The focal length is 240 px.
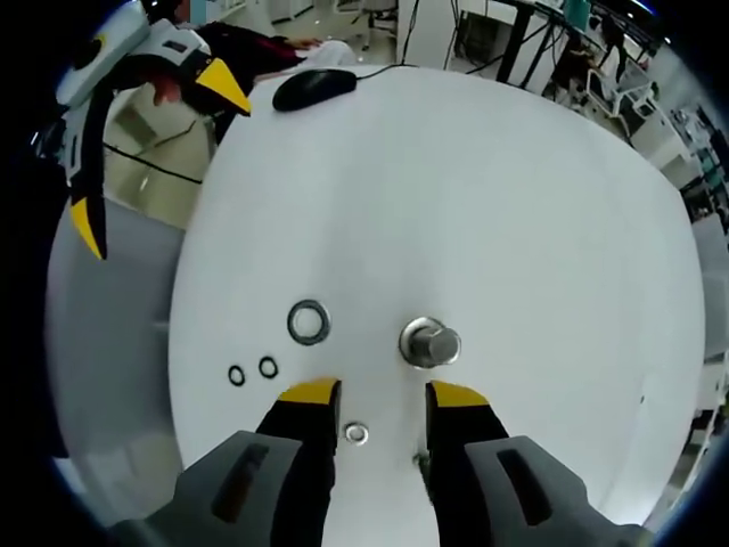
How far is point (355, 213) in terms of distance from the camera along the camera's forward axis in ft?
0.66

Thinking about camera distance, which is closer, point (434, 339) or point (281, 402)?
point (281, 402)

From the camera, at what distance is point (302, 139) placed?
0.23m

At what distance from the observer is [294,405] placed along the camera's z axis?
7.9 cm

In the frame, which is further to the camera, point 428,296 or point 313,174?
point 313,174

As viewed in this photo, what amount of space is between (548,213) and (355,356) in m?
0.23

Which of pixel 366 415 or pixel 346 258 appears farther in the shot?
pixel 346 258

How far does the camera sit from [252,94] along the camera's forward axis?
0.26 meters

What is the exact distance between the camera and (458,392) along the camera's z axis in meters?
0.09

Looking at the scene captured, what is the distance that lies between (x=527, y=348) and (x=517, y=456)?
154 mm

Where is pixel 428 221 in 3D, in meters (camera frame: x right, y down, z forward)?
(0.047, -0.048, 0.196)

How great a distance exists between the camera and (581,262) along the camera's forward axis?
0.18m

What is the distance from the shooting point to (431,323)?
16.8 cm

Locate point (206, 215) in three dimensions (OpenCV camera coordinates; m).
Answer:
(-0.182, -0.069, 0.212)

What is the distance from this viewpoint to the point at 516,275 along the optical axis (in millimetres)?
183

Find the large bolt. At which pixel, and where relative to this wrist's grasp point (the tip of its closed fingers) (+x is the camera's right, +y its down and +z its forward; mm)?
[429,342], offset (23, -32, -15)

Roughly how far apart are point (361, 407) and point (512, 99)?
0.43m

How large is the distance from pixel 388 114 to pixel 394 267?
18.3cm
